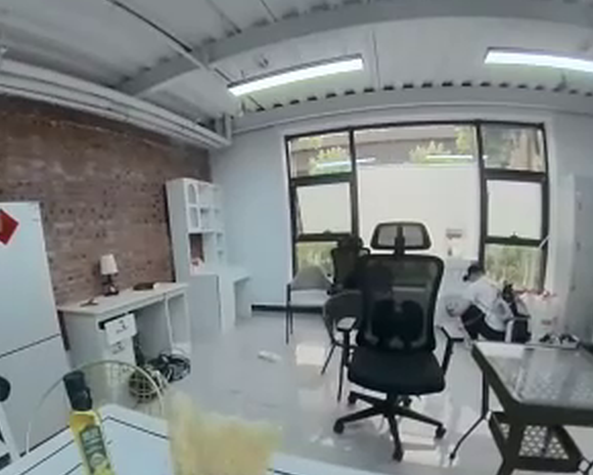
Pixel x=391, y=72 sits 368 cm from the camera.
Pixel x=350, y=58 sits 258 cm from the camera.
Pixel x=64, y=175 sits 222 cm from the camera.
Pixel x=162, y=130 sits 334 cm from the camera.
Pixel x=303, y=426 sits 170 cm from the camera.
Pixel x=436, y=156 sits 437 cm from the camera.
